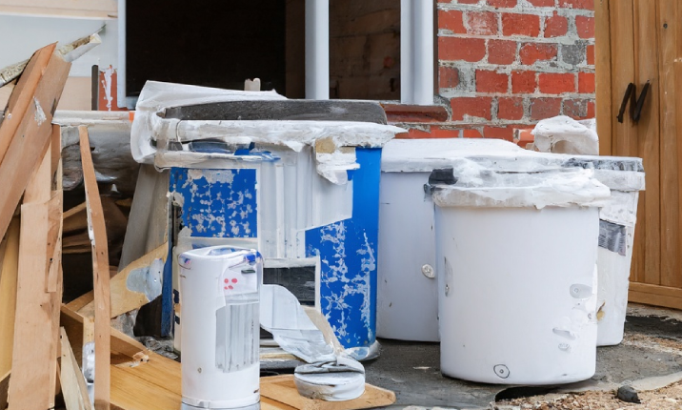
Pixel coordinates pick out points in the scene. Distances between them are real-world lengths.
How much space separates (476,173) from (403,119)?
1747mm

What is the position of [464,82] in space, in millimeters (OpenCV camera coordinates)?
(583, -579, 4763)

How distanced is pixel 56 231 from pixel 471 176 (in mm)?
1170

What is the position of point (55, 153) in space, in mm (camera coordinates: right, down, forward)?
(-861, -155, 3093)

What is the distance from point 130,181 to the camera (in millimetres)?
3694

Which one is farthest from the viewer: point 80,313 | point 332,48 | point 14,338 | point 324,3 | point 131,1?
point 131,1

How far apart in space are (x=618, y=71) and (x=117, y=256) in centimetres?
237

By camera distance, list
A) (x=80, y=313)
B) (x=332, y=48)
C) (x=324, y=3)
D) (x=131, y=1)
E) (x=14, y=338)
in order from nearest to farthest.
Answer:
(x=14, y=338) → (x=80, y=313) → (x=324, y=3) → (x=332, y=48) → (x=131, y=1)

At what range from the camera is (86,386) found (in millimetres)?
2407

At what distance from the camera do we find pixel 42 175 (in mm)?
2970

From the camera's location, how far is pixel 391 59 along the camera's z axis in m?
4.91

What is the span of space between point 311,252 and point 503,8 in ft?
7.37

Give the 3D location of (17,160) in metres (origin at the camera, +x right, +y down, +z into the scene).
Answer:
(-0.92, -0.13, 2.93)

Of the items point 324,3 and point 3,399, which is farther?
point 324,3

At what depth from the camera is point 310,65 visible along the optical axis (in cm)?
468

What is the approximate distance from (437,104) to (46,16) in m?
1.80

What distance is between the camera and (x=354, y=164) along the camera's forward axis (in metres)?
3.11

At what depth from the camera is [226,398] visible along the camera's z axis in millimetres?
2353

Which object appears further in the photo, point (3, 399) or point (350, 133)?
point (350, 133)

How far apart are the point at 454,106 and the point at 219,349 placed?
265 centimetres

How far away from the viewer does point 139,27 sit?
8.64 metres

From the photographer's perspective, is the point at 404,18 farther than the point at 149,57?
No

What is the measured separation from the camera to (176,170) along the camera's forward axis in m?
3.10
